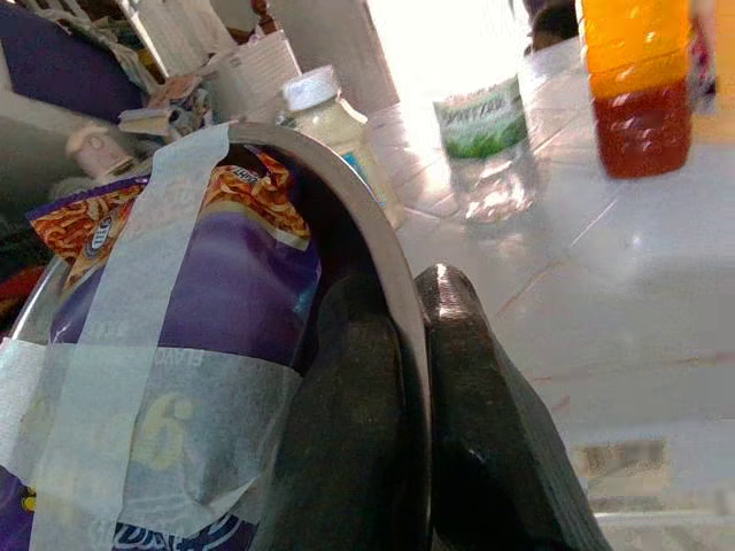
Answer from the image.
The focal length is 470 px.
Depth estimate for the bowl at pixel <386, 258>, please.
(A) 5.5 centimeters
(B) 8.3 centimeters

(B)

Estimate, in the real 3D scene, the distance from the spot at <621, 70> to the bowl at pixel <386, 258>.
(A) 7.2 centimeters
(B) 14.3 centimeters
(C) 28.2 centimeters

(C)

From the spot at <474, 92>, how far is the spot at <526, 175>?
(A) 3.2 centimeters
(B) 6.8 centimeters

(B)

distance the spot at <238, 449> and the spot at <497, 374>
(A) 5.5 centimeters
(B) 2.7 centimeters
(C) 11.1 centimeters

(A)

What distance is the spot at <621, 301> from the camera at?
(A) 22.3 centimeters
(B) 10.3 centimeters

(A)

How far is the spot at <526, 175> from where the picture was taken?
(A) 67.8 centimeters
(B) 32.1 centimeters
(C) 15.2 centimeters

(B)

